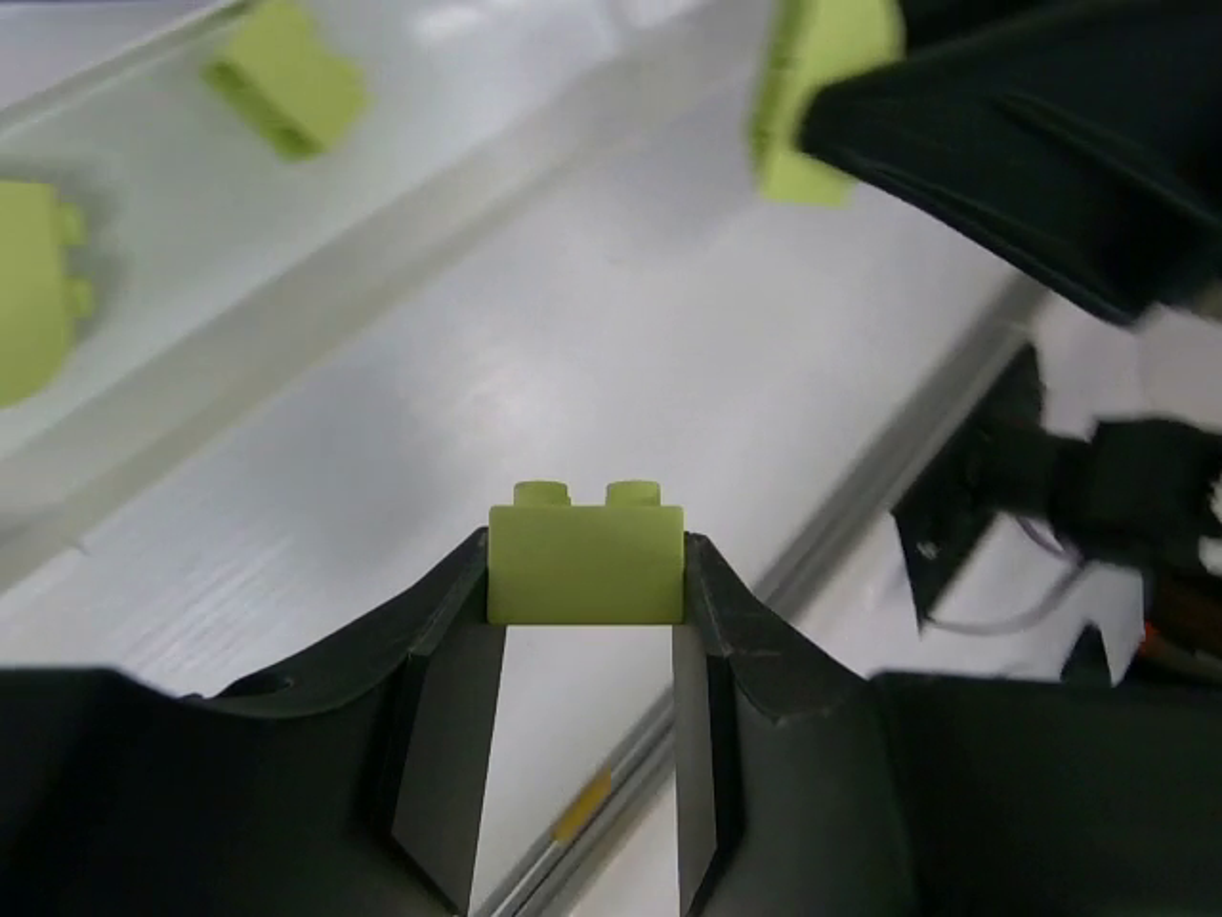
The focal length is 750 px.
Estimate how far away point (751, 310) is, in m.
0.356
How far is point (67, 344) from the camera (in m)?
0.164
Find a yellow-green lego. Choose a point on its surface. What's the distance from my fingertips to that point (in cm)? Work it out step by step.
Where the fingertips would meet: pixel (580, 549), depth ≈ 14.9 cm
Yellow-green lego: pixel (566, 564), depth ≈ 12.0 cm
Ahead = object depth − fingertip depth = 12.0 − 14.9 = -2.9 cm
Right of the fingertips ≈ -0.1 cm
Down from the fingertips ≈ -0.1 cm
Distance = √(ahead² + right² + down²) = √((-2.9)² + (-0.1)² + (-0.1)²) = 2.9 cm
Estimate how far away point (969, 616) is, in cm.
58.4
